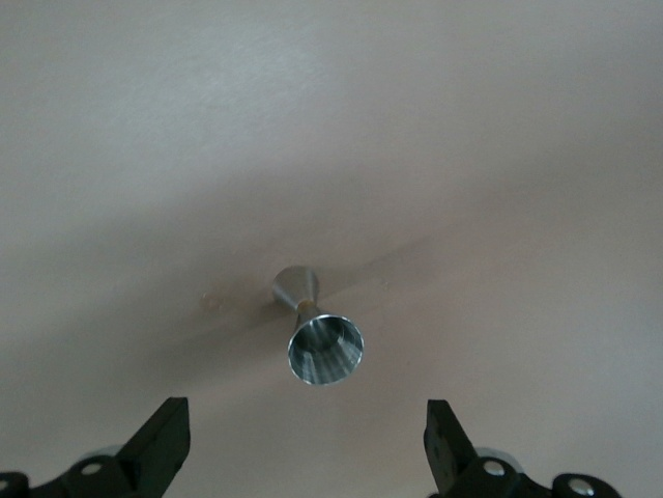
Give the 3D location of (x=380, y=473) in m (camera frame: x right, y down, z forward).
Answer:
(0.048, 0.235, 0.427)

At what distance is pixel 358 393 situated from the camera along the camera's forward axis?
0.39 m

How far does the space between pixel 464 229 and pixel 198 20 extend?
279 mm

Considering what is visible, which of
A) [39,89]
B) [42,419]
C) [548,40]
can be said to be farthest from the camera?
[548,40]

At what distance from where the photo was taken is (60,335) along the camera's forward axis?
308mm

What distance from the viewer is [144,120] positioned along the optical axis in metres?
0.29

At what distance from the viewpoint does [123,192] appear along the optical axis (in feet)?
0.97

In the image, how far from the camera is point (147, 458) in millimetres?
117

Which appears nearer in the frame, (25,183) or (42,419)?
(25,183)

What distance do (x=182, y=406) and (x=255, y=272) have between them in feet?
0.64

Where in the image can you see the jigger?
(316, 338)

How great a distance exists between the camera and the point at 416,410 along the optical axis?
41.8 centimetres

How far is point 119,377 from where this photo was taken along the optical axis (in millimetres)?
328

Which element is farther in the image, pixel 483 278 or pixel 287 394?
pixel 483 278

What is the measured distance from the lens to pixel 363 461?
1.368 ft

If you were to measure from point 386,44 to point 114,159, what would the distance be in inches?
8.88

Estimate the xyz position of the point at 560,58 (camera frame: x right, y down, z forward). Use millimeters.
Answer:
(204, -176, 360)

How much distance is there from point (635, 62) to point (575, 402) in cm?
37.4
